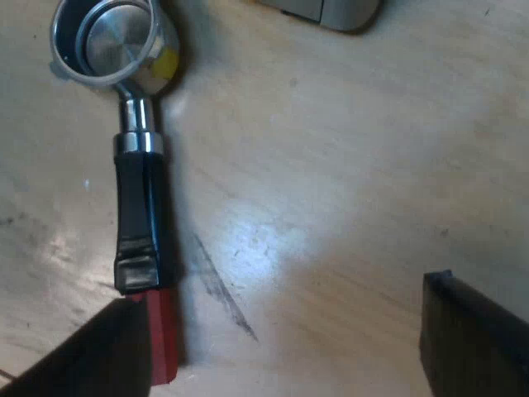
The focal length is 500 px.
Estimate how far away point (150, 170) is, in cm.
26.7
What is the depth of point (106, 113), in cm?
29.3
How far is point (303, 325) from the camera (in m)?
0.271
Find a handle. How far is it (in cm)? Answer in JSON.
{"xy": [144, 265], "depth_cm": 25.9}
